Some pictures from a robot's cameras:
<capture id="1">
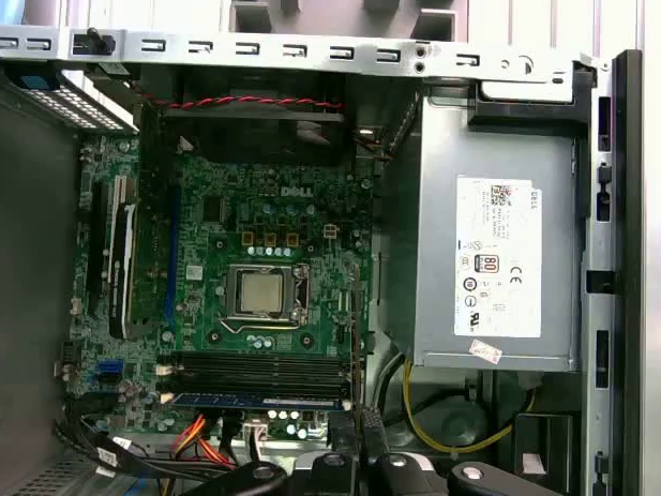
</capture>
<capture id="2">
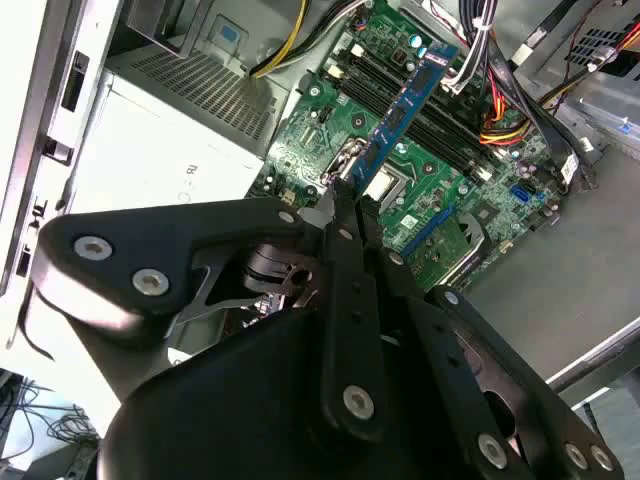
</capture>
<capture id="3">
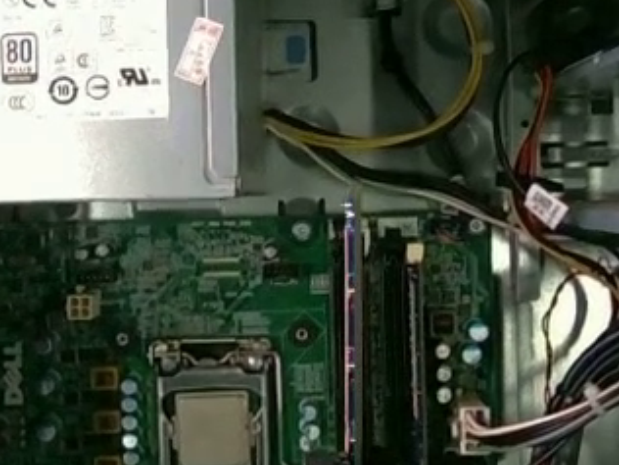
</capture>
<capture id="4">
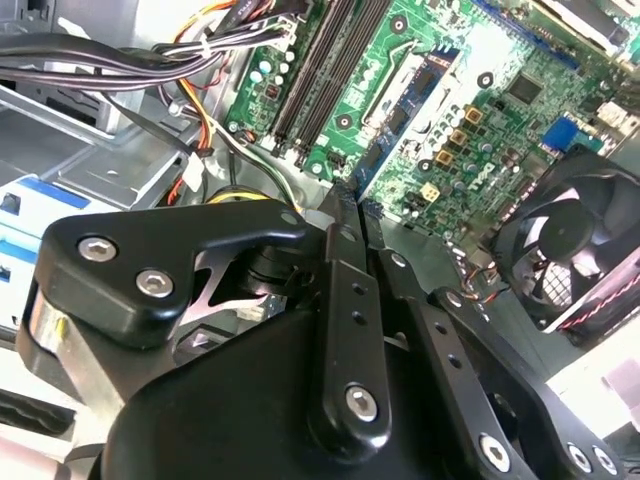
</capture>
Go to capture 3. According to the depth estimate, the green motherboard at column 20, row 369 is 0.33 m from the camera.
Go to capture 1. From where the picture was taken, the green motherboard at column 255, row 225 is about 0.35 m away.
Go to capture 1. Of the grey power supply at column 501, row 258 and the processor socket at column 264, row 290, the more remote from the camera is the processor socket.
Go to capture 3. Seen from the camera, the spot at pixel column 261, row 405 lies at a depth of 0.32 m.
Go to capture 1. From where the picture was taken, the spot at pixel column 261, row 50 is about 0.20 m away.
